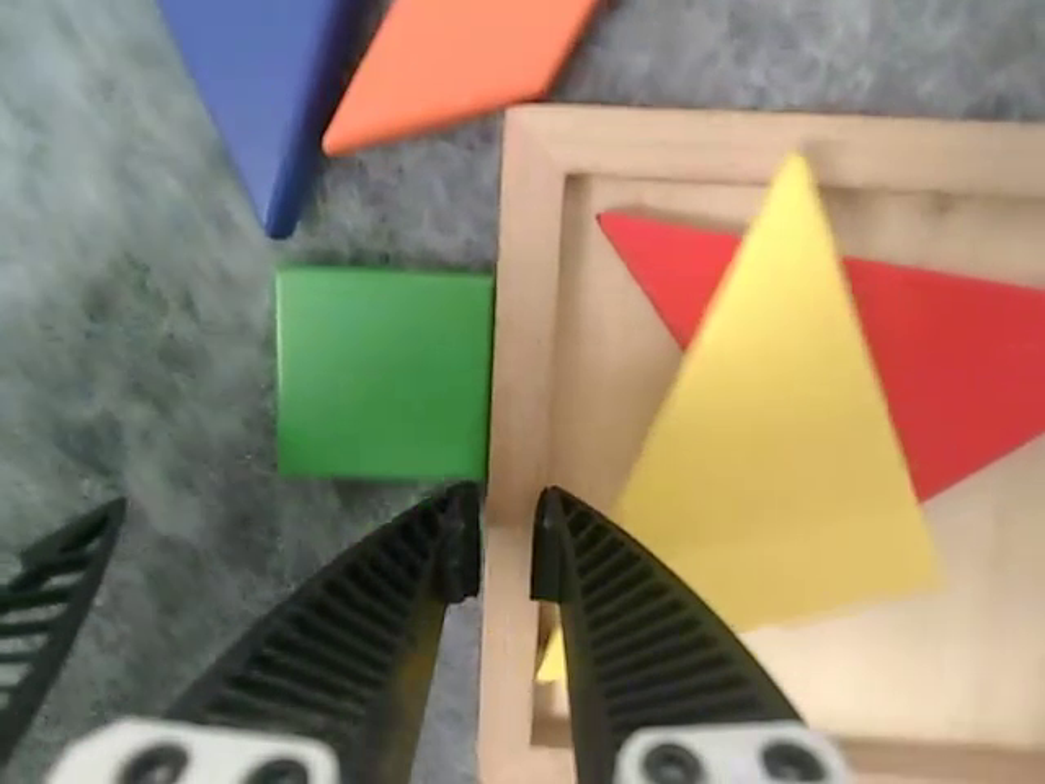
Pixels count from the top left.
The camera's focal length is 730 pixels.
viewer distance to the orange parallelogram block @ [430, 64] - 10.9 cm
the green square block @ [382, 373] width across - 3.5 cm
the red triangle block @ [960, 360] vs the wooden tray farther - the wooden tray
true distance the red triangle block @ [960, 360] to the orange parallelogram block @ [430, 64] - 9.2 cm
